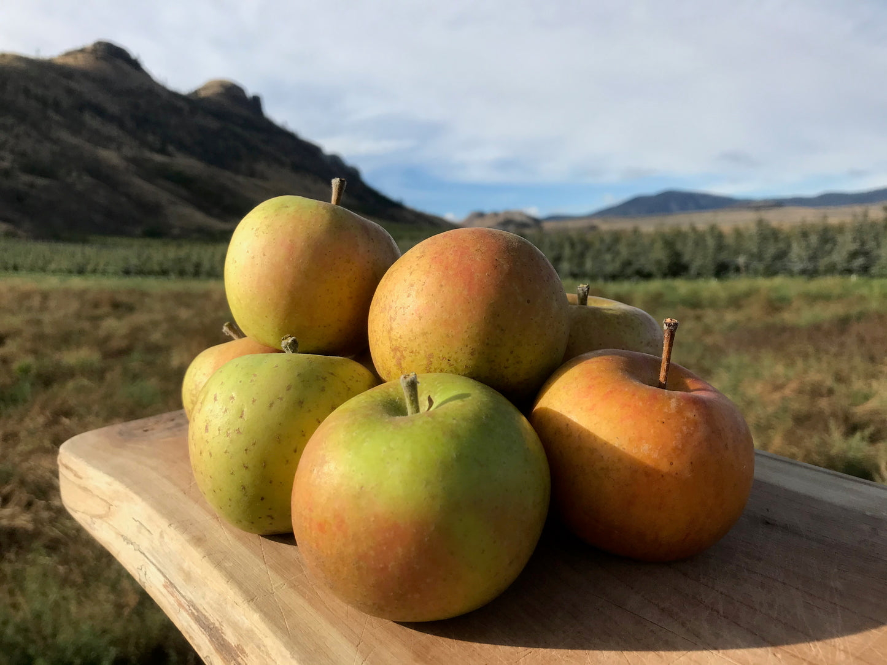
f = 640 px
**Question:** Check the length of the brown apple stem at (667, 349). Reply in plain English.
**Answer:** From one end to the other, the brown apple stem at (667, 349) is roughly 2.2 centimeters.

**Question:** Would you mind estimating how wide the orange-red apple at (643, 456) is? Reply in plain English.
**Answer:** The breadth of the orange-red apple at (643, 456) is about 7.1 centimeters.

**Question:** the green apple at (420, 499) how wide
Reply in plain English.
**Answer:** The estimated width of the green apple at (420, 499) is 7.0 centimeters.

